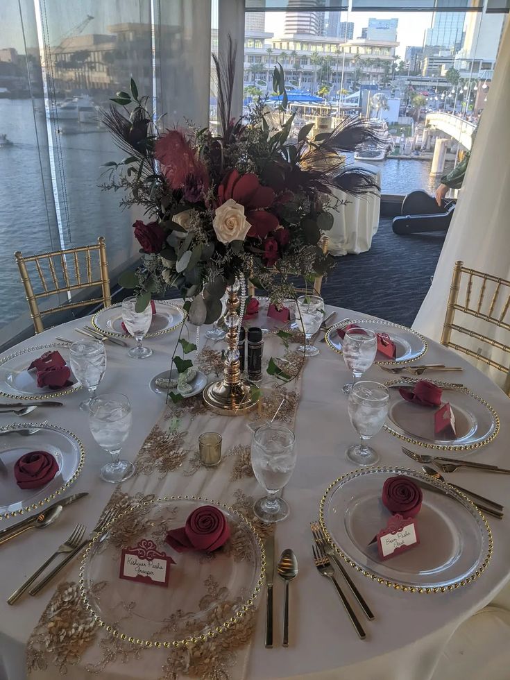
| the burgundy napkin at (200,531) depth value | 1.24 m |
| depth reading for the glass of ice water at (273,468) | 1.31 m |
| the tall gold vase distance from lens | 1.75 m |
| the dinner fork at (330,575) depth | 1.23 m |
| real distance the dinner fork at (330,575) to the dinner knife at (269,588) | 0.11 m |
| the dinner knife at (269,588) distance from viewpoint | 1.20 m |
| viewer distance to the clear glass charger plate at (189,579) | 1.20 m |
